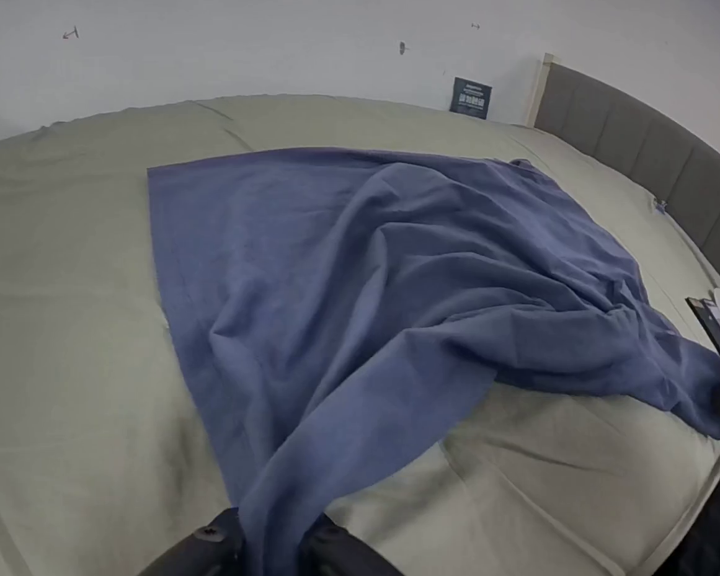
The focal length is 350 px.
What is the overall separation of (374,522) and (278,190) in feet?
0.93

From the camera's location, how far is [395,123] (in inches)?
28.91

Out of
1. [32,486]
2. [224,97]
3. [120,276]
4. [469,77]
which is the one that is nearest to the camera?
[32,486]

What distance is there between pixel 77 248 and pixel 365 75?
42.18 inches

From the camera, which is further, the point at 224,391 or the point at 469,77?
the point at 469,77

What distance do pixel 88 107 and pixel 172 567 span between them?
1.18 meters

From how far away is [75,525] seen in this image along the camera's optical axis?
0.10 metres

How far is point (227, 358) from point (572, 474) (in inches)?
8.91

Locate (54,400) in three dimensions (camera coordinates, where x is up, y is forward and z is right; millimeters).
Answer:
(-57, 138, -171)

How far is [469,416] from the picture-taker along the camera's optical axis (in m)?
0.20

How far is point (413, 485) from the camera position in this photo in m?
0.16

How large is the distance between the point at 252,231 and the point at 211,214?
5.0 centimetres

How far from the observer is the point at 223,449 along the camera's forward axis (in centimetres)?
14.4

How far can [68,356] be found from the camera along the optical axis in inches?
6.37

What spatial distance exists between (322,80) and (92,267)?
1.01m

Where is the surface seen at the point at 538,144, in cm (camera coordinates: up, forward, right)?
(44.1, 95.4, 54.9)

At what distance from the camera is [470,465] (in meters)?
0.17

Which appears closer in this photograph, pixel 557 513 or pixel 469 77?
pixel 557 513

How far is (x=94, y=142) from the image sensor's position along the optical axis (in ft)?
1.57

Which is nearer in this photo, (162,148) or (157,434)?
(157,434)

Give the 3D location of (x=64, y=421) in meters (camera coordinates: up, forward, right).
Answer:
(-0.067, 0.131, -0.156)

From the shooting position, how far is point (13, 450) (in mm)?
108

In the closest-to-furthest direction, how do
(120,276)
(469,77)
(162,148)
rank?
(120,276) → (162,148) → (469,77)
